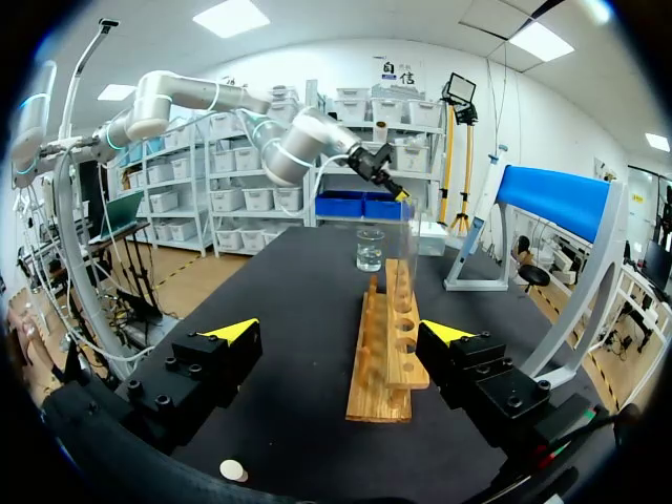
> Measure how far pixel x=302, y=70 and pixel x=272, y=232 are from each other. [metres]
1.922 m
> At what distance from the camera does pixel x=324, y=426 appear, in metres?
0.172 m
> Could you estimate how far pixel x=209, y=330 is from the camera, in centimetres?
29.5 cm
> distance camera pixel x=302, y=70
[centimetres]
195.3 cm
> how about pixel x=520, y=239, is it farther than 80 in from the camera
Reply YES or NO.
NO
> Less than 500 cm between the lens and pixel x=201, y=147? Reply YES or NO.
YES
